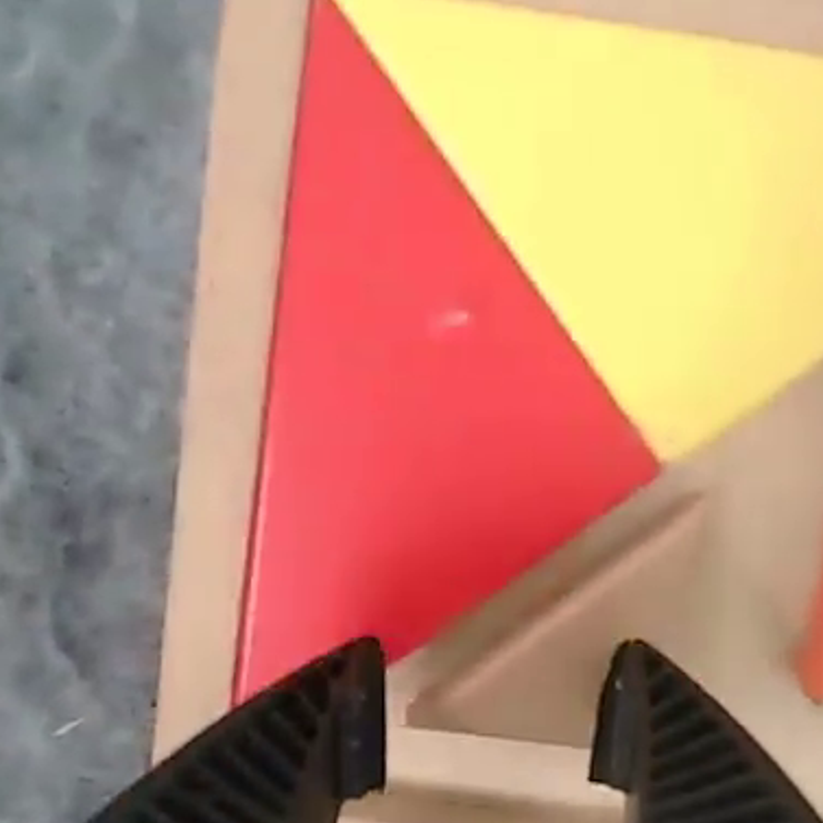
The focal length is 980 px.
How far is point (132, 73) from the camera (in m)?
0.12
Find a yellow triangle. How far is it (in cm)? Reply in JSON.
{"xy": [717, 188], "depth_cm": 11.6}
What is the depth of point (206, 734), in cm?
10.3
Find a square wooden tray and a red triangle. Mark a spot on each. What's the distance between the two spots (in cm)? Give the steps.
Square wooden tray: pixel (225, 387), depth ≈ 12.0 cm
Red triangle: pixel (413, 428), depth ≈ 12.0 cm
Difference across the image ≈ 2.4 cm
Depth difference = 12.0 − 12.0 = 0.0 cm
Total distance = √(difference across the image² + depth difference²) = √(2.4² + 0.0²) = 2.4 cm
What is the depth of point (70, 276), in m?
0.13
